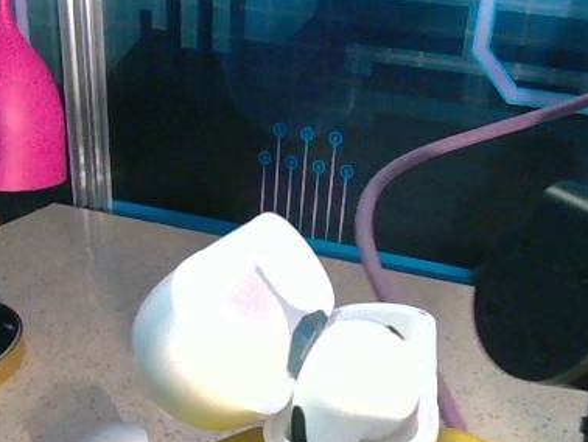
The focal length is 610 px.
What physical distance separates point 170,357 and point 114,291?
0.578 metres

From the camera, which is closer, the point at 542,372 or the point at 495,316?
the point at 542,372

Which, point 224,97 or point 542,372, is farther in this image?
point 224,97

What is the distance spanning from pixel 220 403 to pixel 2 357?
46.3cm

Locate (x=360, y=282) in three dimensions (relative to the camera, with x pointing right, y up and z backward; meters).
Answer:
(0.074, -0.068, -0.667)

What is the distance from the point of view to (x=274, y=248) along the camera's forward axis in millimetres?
93

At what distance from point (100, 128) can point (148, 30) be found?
0.149 meters

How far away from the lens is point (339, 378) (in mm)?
71

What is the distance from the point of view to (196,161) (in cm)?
82.9

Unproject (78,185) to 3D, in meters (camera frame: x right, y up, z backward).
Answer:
(-0.295, 0.047, -0.862)

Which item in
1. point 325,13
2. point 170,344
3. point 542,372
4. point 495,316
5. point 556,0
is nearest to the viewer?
point 170,344

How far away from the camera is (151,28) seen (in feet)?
2.594

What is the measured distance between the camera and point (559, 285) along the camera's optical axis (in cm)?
19.2

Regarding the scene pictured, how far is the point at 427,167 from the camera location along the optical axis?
71.7 centimetres

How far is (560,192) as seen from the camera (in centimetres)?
20.1

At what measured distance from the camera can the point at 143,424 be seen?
1.424 feet

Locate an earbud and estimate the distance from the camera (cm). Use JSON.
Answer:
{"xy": [357, 380], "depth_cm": 7.0}
